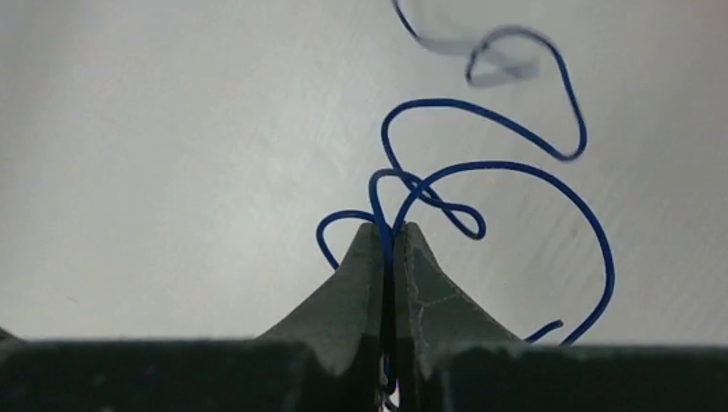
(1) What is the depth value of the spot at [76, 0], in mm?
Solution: Around 258 mm.
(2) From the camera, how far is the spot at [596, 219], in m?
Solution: 0.230 m.
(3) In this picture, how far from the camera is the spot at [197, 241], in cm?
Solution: Depth: 26.6 cm.
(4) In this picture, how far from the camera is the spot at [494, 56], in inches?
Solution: 8.9 in or so.
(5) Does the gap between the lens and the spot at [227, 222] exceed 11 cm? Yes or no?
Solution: Yes
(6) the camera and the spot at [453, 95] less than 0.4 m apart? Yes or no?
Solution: Yes
